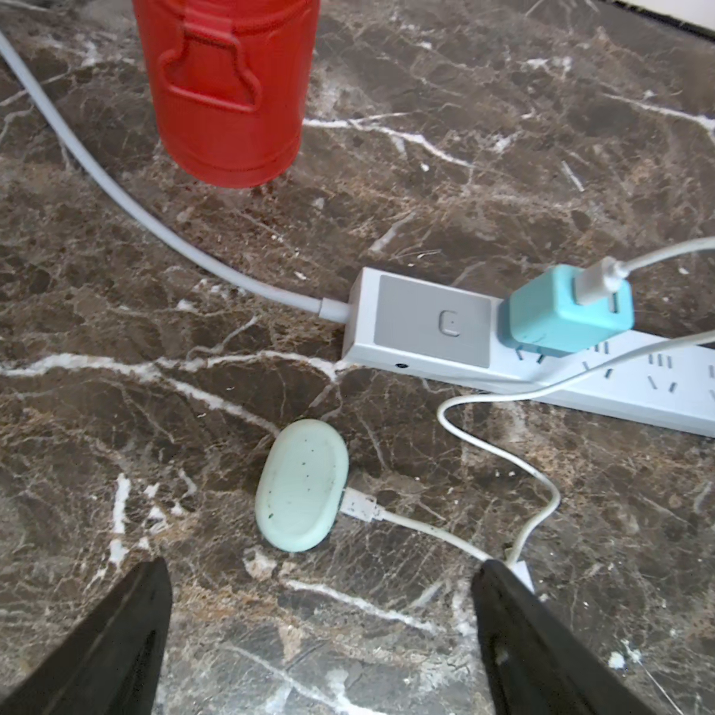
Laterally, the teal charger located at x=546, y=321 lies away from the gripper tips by 106 millimeters to the right.
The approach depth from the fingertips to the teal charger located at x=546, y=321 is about 110 millimeters.
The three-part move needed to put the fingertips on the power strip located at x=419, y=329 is 54 millimeters to the right, 5 millimeters up and 133 millimeters forward.
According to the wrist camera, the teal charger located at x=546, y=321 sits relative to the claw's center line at 18 millimeters up.
